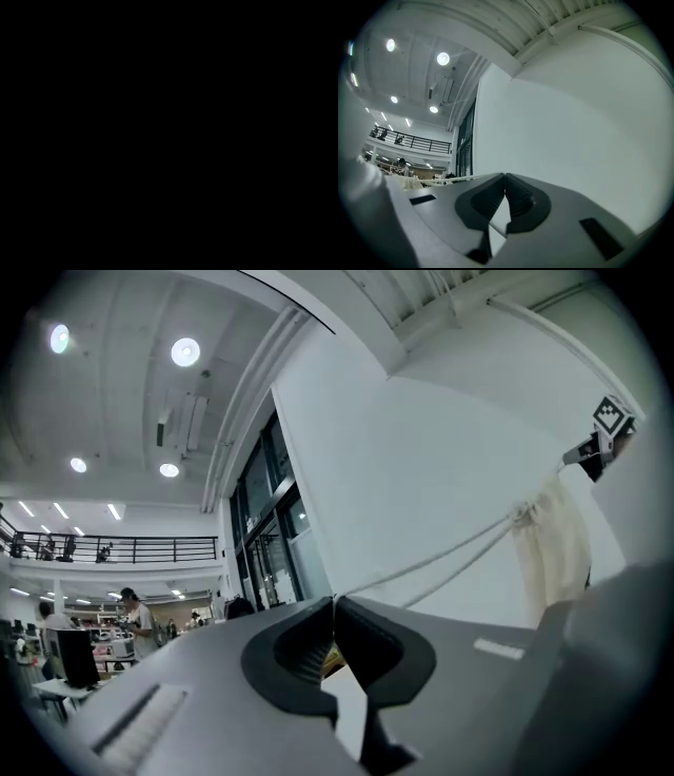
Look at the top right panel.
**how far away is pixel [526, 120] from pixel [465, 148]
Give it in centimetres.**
321.8

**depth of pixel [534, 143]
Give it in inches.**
22.2

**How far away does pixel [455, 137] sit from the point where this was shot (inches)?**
202.0

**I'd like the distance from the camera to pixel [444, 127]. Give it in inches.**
233.7

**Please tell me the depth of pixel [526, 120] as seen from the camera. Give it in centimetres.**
67.1

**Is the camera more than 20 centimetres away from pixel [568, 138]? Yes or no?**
yes

